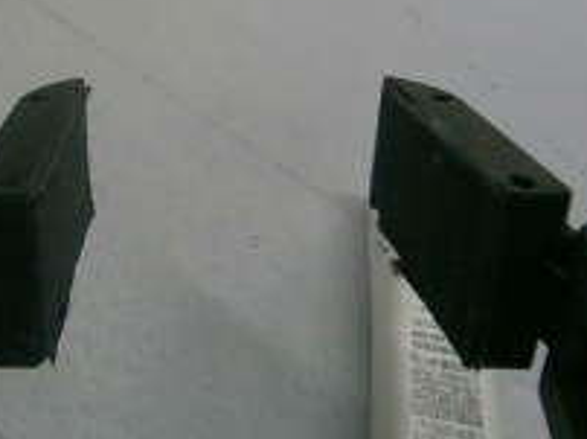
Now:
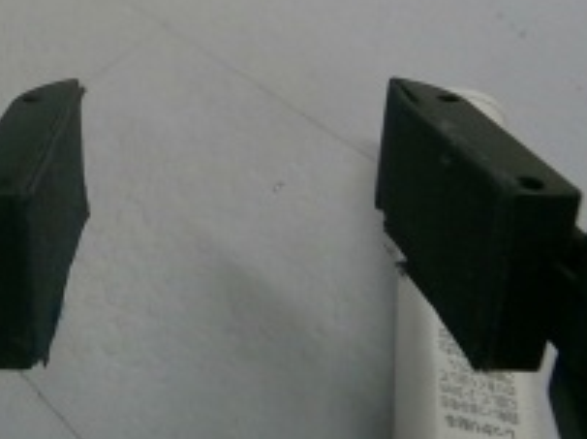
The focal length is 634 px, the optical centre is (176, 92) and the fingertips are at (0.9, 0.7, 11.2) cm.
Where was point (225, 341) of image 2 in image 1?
[203, 400]
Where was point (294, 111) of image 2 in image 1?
[272, 165]
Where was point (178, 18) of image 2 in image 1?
[159, 71]
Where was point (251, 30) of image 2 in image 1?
[230, 83]
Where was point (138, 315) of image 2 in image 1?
[116, 373]
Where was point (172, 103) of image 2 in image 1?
[152, 156]
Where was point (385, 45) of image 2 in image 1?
[359, 97]
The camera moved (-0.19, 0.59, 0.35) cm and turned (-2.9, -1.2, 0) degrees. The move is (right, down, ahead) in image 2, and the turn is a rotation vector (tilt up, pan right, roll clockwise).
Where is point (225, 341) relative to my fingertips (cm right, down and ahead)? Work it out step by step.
In image 1: (203, 400)
Lens distortion: small
With the camera's turn undone = (203, 400) rotated by (2.9, 1.2, 0) degrees = (216, 362)
Parallax in y = 362 − 341 = 21 px
Pixels from centre = 362 − 92 = 270 px
Depth = (focal length × move down − pixels from centre × move ahead) / parallax = (634 × 0.59 − 270 × 0.35) / 21 = (374.06 − 94.5) / 21 = 279.56 / 21 = 13.3 cm
Right of the camera = (x − centre x) × depth / focal length = (225 − 176) × 13.3 / 634 = 1.0 cm
Down from the camera = (y − centre y) × depth / focal length = (341 − 92) × 13.3 / 634 = 5.2 cm
From the fingertips = (right, down, depth) − fingertips = (1.0, 5.2, 13.3) − (0.9, 0.7, 11.2) = (0.1, 4.5, 2.1) cm
Between the fingers? no
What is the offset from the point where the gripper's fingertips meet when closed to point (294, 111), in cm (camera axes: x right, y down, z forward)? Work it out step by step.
In image 1: (272, 165)
Lens distortion: small
With the camera's turn undone = (272, 165) rotated by (2.9, 1.2, 0) degrees = (285, 133)
Parallax in y = 133 − 111 = 22 px
Pixels from centre = 133 − 92 = 41 px
Depth = (focal length × move down − pixels from centre × move ahead) / parallax = (634 × 0.59 − 41 × 0.35) / 22 = (374.06 − 14.35) / 22 = 359.71 / 22 = 16.4 cm
Right of the camera = (x − centre x) × depth / focal length = (294 − 176) × 16.4 / 634 = 3.1 cm
Down from the camera = (y − centre y) × depth / focal length = (111 − 92) × 16.4 / 634 = 0.5 cm
From the fingertips = (right, down, depth) − fingertips = (3.1, 0.5, 16.4) − (0.9, 0.7, 11.2) = (2.2, -0.2, 5.2) cm
Between the fingers? no
